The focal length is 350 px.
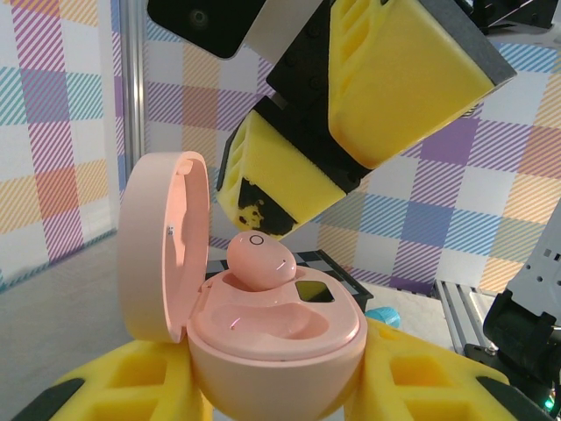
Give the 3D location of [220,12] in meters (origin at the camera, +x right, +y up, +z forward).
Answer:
(-0.023, 0.084, 0.144)

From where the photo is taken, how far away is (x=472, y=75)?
7.8 centimetres

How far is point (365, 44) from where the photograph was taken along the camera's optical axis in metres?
0.081

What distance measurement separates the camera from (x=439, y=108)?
80 millimetres

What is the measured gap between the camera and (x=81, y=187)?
71.8 centimetres

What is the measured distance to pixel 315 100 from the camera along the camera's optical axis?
0.156m

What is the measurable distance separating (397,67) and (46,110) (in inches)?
27.64

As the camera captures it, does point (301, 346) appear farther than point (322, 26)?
No

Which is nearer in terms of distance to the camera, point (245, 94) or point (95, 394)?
point (95, 394)

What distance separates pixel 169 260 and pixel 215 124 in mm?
735

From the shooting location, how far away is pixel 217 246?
2.861ft

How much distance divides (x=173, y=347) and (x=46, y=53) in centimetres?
70.6

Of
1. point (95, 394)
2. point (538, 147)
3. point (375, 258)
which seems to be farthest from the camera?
point (375, 258)

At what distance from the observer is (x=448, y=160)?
0.669 m

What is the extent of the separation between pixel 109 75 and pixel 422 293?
83.3 centimetres

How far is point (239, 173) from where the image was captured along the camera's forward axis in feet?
0.430

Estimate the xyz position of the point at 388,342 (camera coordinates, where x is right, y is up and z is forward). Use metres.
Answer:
(0.024, -0.027, 0.071)

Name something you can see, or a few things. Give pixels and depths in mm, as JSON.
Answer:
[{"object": "open pink charging case", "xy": [263, 338], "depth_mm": 63}, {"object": "pink earbud", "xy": [260, 260], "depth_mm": 93}]
